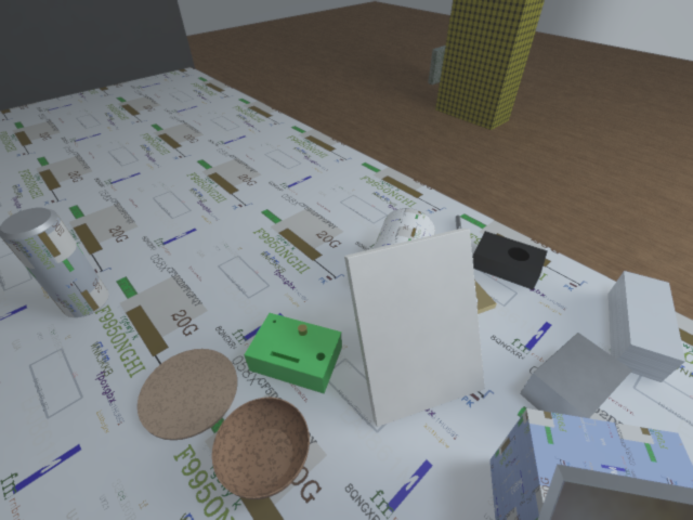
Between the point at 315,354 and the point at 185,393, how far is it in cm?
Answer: 14.1
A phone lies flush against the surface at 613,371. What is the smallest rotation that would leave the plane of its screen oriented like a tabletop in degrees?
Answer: 0
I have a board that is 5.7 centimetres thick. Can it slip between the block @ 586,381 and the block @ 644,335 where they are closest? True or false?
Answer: false
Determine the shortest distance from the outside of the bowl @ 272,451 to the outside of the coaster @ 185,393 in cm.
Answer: 2.8
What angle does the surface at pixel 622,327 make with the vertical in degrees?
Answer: 0
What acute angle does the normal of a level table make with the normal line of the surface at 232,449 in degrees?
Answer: 48
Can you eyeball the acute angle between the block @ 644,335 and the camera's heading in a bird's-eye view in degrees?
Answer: 25
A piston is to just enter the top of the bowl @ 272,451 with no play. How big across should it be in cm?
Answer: 8.1
